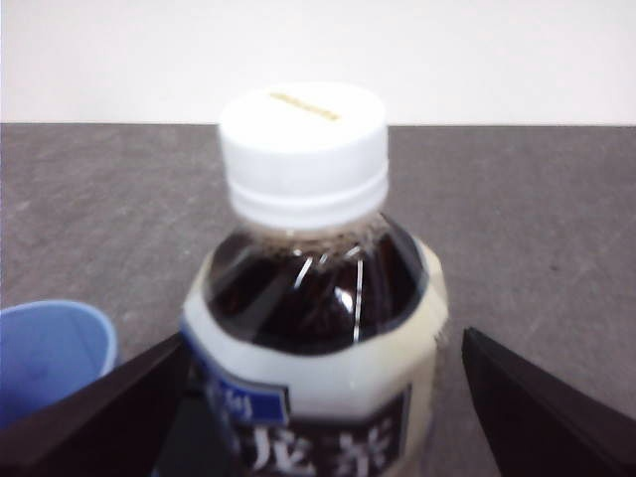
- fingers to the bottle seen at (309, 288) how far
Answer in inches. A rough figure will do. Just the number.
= 2
